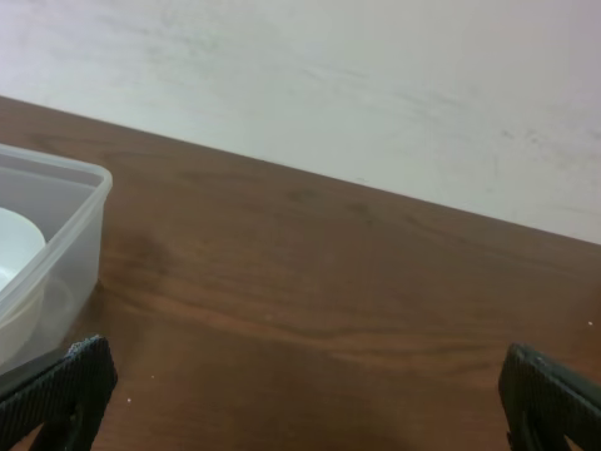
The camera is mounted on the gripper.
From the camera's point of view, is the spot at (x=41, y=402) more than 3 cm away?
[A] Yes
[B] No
A
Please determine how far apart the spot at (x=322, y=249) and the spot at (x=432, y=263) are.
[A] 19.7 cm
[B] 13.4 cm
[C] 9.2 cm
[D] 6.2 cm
B
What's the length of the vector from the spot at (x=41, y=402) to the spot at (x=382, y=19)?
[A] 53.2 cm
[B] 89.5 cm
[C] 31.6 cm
A
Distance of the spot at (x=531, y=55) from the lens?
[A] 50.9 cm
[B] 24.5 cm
A
